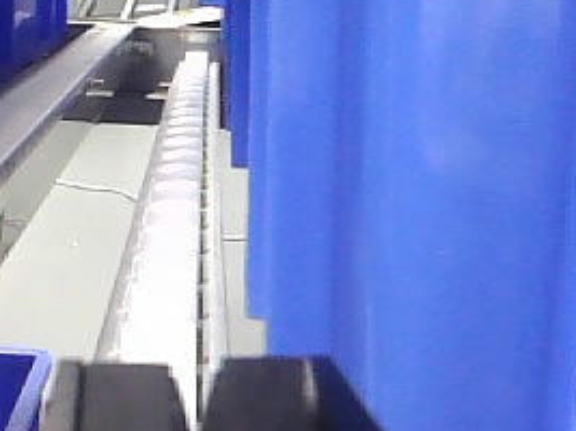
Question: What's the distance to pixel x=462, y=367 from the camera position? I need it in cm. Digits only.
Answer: 18.4

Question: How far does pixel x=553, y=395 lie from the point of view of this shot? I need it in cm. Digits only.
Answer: 18.1

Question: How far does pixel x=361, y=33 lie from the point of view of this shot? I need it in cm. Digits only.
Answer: 18.1

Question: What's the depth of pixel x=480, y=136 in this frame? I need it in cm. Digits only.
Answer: 16.9

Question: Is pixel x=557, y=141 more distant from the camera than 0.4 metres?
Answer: No

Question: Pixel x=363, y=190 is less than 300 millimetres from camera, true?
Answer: Yes

